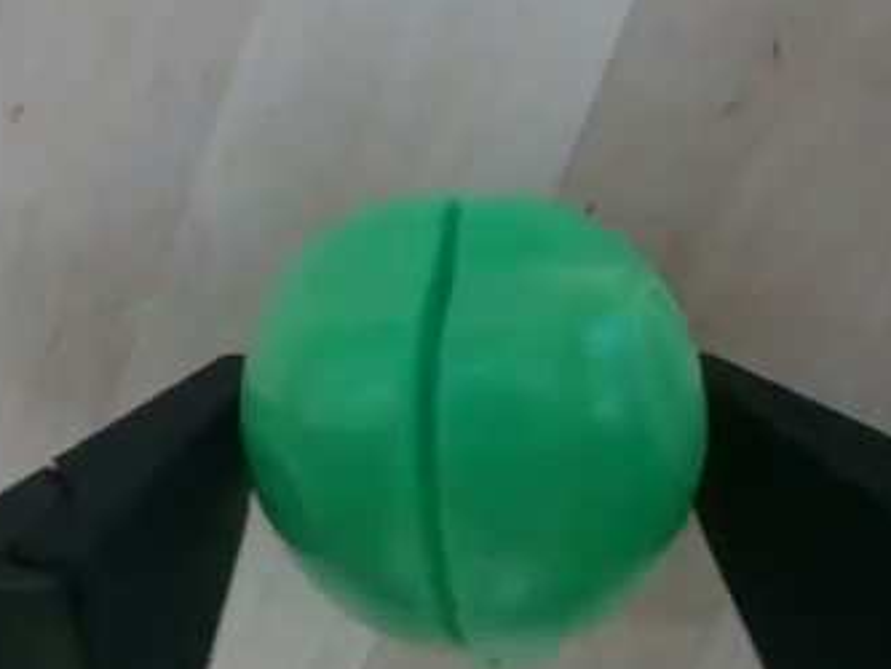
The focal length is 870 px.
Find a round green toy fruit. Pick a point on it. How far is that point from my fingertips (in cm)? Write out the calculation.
Where the fingertips would meet: at (475, 400), depth ≈ 11.0 cm
Round green toy fruit: at (474, 384), depth ≈ 7.6 cm
Forward = object depth - fingertip depth = 7.6 - 11.0 = -3.4 cm
Right of the fingertips ≈ -0.3 cm
Down from the fingertips ≈ -0.7 cm
Distance = √(forward² + right² + down²) = √((-3.4)² + (-0.3)² + (-0.7)²) = 3.5 cm
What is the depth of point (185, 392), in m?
0.094
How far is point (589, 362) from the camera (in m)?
0.078
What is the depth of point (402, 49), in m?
0.111
